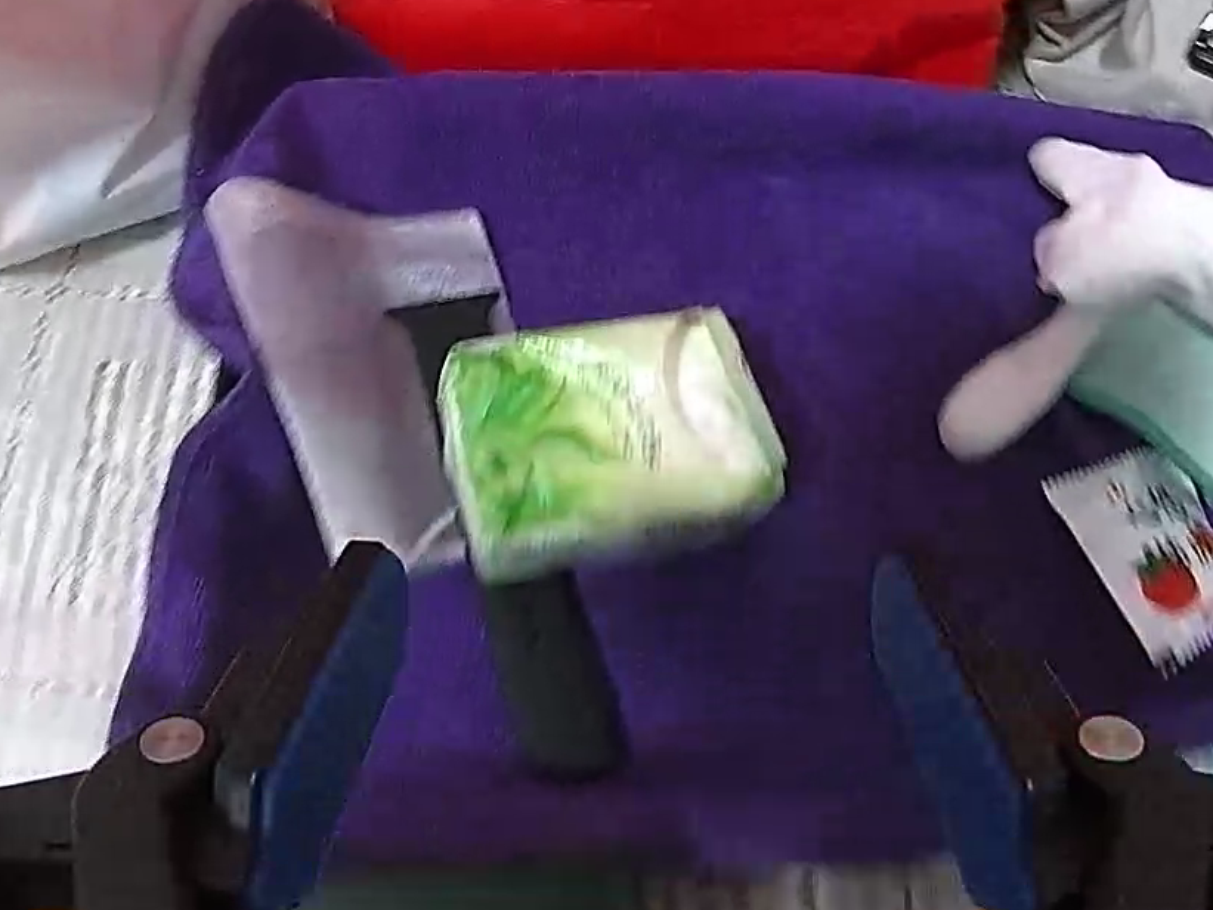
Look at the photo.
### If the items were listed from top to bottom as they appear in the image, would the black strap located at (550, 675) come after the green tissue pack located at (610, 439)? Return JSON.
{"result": "yes"}

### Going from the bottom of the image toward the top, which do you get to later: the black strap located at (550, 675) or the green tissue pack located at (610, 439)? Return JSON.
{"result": "the green tissue pack"}

